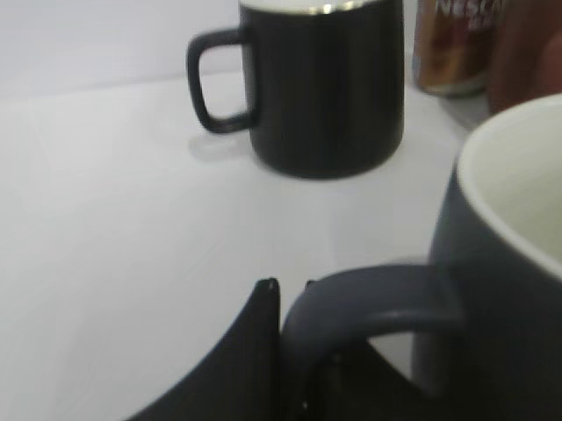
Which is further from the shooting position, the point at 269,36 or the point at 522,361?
the point at 269,36

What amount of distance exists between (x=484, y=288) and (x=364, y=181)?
6.00 inches

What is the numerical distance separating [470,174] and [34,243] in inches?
8.03

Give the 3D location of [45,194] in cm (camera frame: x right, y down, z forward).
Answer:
(-13.4, -0.1, 24.7)

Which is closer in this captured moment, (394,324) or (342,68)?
(394,324)

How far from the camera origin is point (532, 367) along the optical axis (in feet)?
0.224

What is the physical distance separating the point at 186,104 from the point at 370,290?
0.275m

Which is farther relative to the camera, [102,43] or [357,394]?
[102,43]

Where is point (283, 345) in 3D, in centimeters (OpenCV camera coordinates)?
(0.0, 3.1, 8.9)

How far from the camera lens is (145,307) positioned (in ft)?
0.566

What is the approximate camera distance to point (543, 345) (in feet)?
0.216

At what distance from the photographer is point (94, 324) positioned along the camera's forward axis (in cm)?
16.9

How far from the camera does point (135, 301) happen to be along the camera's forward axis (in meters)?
0.176

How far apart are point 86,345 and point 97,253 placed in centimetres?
5.1

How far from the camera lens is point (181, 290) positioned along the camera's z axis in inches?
6.99

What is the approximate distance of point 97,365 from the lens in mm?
154

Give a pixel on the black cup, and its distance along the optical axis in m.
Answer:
[492, 289], 0.073 m

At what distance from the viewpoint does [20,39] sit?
0.349 metres
